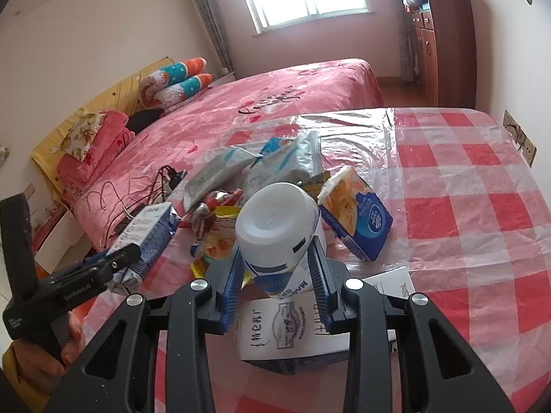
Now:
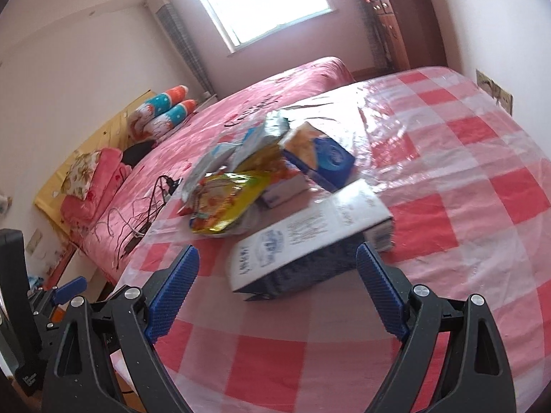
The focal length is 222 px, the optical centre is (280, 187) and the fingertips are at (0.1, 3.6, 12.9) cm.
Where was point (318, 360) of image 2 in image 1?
out of view
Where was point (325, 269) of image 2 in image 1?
[342, 357]
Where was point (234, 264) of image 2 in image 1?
[245, 329]
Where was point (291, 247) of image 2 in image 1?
[314, 337]
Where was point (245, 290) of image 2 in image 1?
[255, 363]
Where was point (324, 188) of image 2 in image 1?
[354, 254]
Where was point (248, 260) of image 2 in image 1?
[262, 332]
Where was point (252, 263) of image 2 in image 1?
[267, 339]
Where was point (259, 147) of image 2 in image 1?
[286, 178]
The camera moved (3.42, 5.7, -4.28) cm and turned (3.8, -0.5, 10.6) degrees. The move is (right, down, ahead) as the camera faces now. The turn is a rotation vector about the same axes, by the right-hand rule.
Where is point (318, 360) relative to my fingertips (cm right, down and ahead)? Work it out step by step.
Match in image 1: out of view, so can't triangulate
Depth ≈ 11.0 cm
Right of the camera ≈ 2.5 cm
Down from the camera ≈ 11.3 cm
Offset = (right, down, depth) - fingertips = (2.5, 11.3, 11.0) - (0.1, 3.6, 12.9) = (2.4, 7.7, -1.9) cm
Between the fingers? no
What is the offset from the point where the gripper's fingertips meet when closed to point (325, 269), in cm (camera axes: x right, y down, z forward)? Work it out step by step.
Match in image 1: (342, 357)
Lens distortion: too large to triangulate
Depth ≈ 15.0 cm
Right of the camera ≈ 3.3 cm
Down from the camera ≈ 5.9 cm
Offset = (right, down, depth) - fingertips = (3.3, 5.9, 15.0) - (0.1, 3.6, 12.9) = (3.2, 2.3, 2.1) cm
Between the fingers? no
